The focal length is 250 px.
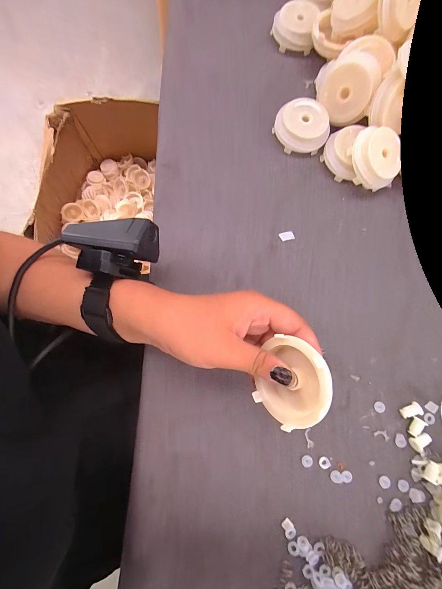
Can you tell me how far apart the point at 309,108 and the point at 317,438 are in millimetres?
320

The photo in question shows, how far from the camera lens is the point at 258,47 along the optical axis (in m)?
0.310

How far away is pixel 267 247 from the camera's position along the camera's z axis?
0.258m

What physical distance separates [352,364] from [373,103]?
0.252 meters

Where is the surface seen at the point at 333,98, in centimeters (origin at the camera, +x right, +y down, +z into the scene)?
(11.4, -19.8, 25.6)

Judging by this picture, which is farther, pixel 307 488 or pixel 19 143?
pixel 19 143

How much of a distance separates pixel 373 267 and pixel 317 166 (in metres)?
0.123

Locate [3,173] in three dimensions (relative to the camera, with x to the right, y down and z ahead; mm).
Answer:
(-926, -516, 1083)

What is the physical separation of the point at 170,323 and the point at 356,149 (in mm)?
244

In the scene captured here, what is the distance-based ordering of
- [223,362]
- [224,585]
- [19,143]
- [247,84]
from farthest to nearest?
[19,143], [247,84], [224,585], [223,362]

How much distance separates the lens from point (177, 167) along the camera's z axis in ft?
0.877

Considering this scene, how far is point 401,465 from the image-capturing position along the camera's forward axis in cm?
22.3

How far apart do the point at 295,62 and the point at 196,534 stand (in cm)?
48.6

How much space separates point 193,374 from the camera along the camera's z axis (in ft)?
0.771

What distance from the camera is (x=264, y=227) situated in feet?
0.859

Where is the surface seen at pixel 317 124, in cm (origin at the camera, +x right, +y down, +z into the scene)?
(9.8, -17.3, 25.8)

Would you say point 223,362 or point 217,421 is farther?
point 217,421

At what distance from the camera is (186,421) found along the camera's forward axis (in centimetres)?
22.6

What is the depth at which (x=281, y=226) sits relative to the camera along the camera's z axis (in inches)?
10.29

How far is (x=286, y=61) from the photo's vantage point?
297 mm

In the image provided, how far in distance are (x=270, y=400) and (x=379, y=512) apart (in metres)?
0.149

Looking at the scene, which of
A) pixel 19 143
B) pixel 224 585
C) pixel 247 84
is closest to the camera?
pixel 224 585

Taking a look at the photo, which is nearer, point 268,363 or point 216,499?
point 268,363
